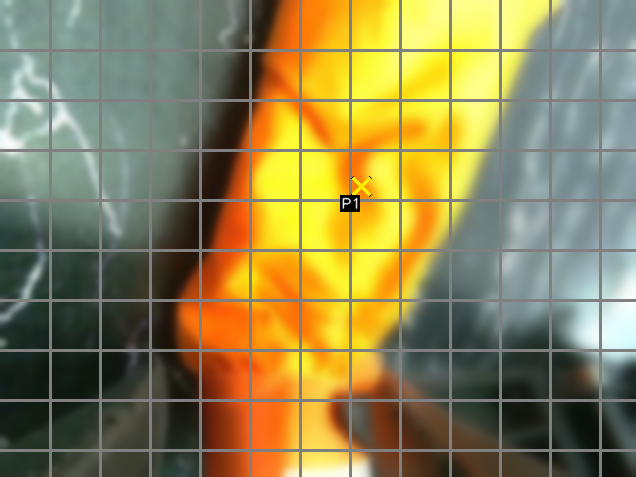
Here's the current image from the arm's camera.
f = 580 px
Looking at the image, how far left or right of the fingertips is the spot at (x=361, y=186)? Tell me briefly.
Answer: For the spot at (x=361, y=186): 2.4 centimetres to the right.
